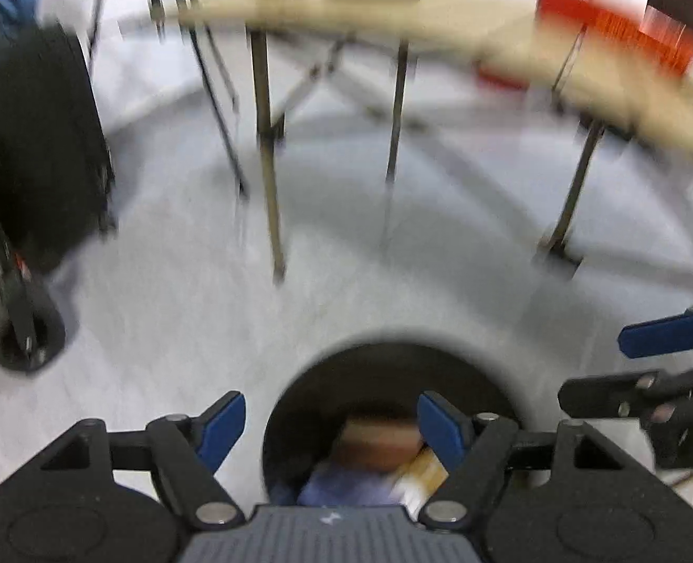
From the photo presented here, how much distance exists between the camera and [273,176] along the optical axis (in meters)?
0.566

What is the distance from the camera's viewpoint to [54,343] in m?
0.582

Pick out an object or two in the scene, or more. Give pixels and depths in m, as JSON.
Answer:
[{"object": "floor", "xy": [168, 308], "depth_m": 0.688}]

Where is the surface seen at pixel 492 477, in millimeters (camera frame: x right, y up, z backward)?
(30, -40, -69)

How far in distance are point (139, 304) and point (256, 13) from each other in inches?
22.89

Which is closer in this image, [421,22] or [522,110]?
[421,22]

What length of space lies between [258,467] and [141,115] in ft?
3.924

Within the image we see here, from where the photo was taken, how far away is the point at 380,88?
1362 millimetres

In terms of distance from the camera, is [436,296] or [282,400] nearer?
[282,400]

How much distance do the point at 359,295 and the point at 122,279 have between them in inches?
19.62

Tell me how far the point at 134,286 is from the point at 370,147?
71.8 centimetres

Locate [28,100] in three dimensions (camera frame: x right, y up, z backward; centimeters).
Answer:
(-59.8, 35.9, -50.0)

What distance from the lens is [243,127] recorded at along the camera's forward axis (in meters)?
1.151

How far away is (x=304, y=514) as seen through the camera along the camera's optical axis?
0.058 metres

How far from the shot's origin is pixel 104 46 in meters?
0.870

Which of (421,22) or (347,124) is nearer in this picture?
(421,22)

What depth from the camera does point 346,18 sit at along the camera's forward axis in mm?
288

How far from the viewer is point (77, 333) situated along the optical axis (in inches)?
25.23
